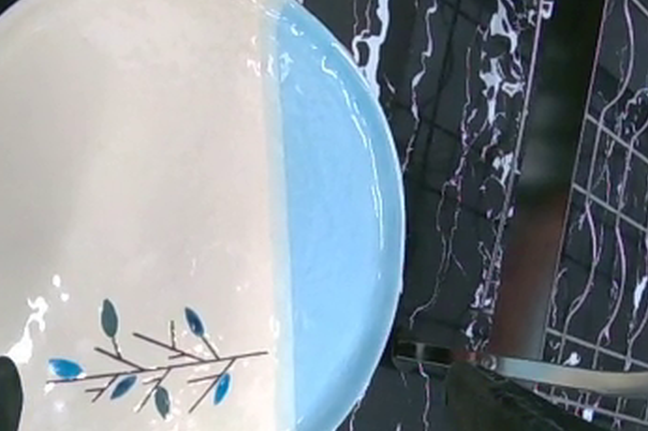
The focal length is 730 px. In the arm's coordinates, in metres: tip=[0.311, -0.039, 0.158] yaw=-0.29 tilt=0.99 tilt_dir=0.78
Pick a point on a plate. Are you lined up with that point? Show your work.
Plate: pixel (158, 212)
Going straight down, the gripper lands at: (32, 320)
Error right in the image ~ 0.047 m
Error up in the image ~ 0.038 m
Image right, in the arm's axes = (cos(yaw), sin(yaw)) = (cos(-0.29), sin(-0.29)) = (0.958, -0.286)
Image up, in the arm's axes = (-sin(yaw), cos(yaw)) = (0.286, 0.958)
Move = error right * image right + error up * image up = 0.047 * (0.958, -0.286) + 0.038 * (0.286, 0.958) = (0.056, 0.023) m
New position = tip + move = (0.311, -0.039) + (0.056, 0.023) = (0.367, -0.016) m
Length of the move = sqrt(0.056**2 + 0.023**2) = 0.061 m
Lined up (within 0.02 m)? 0.061 >= 0.02, so no
